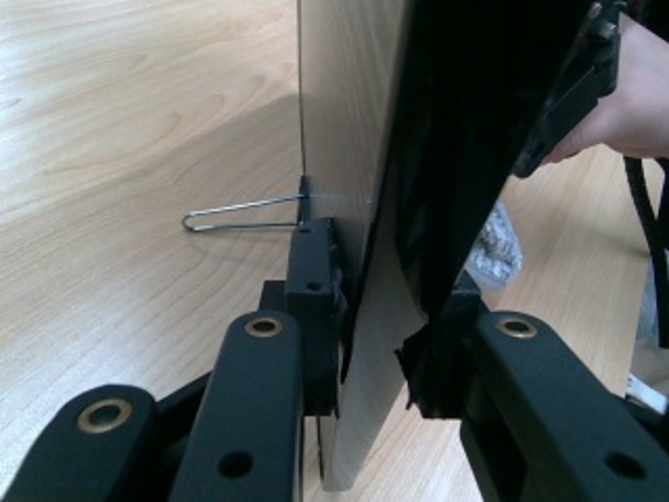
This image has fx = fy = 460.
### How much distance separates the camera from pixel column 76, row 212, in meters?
0.239

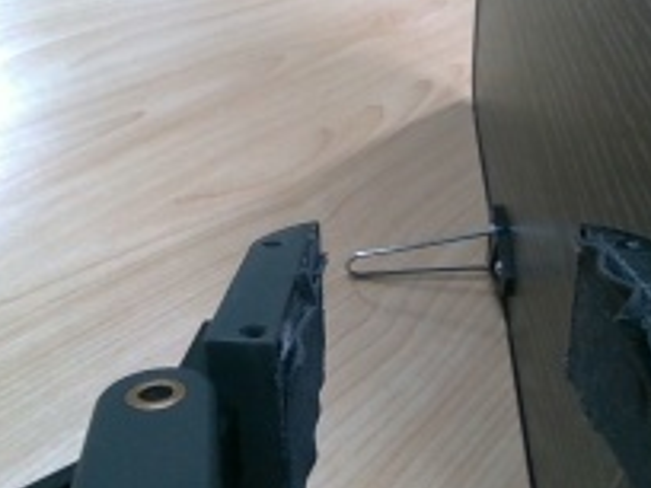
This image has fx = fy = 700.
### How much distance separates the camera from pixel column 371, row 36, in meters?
0.448

